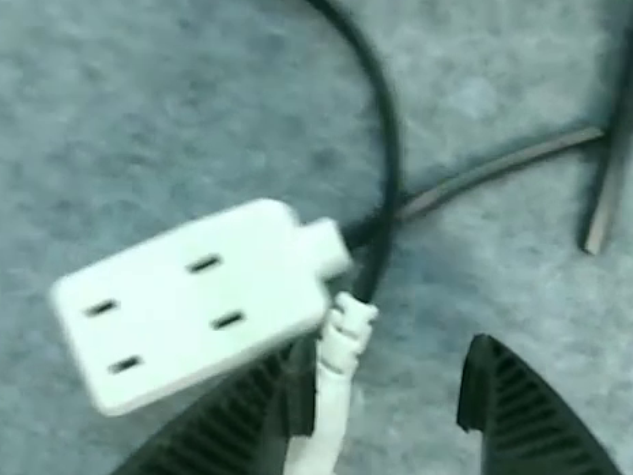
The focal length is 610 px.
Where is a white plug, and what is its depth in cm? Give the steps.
Pixel: (173, 312)
Endpoints: (73, 352), (342, 241)
Span in the image = √((342 − 73)² + (352 − 241)²) = 291 px
Real span ≈ 5.6 cm
Distance = focal length × real span ÷ span in the image = 610 × 5.6 ÷ 291 = 11.7 cm
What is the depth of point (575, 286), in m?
0.13
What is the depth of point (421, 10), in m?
0.13
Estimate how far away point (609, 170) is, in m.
0.12
